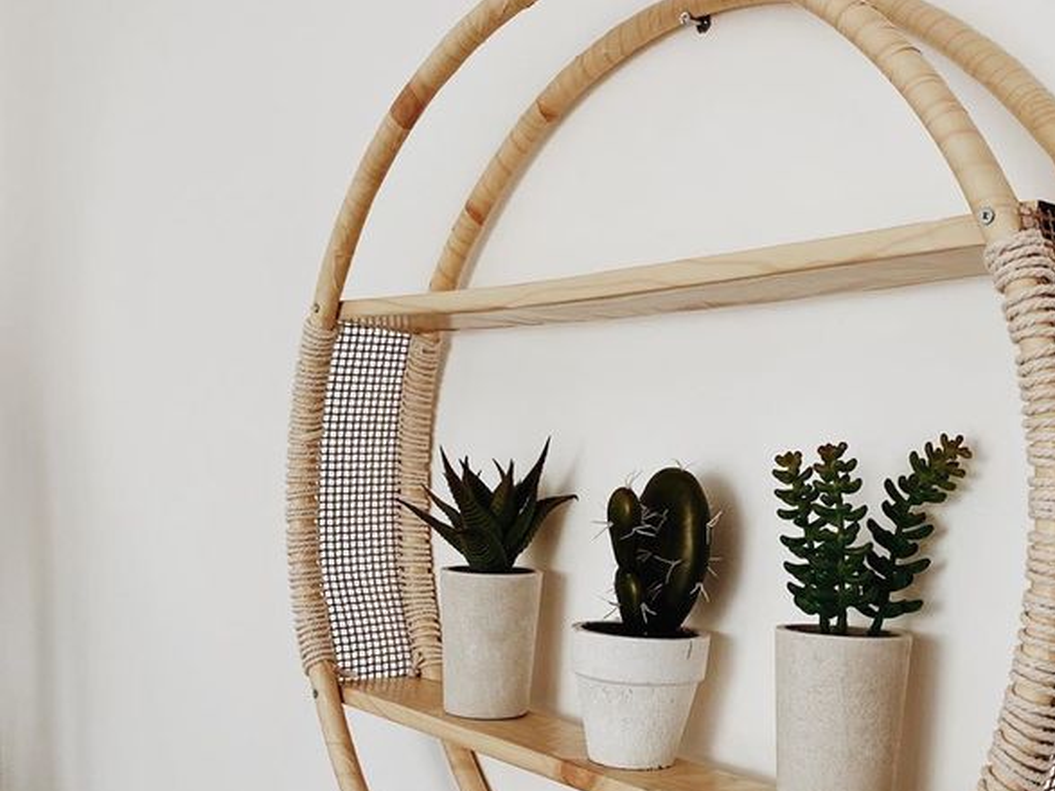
**The upper wooden shelf board seen at (696,281) is how far from the camera?**
roughly 107.3cm

